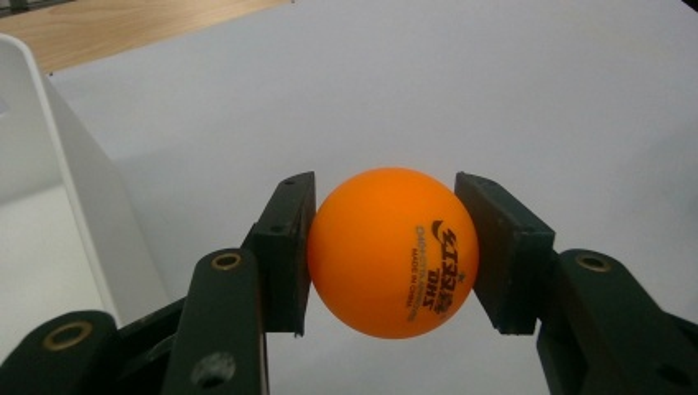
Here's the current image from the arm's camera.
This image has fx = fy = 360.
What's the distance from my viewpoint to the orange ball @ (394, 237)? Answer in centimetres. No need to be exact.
Around 8 cm.
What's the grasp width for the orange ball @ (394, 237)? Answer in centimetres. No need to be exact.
Something like 4 cm.
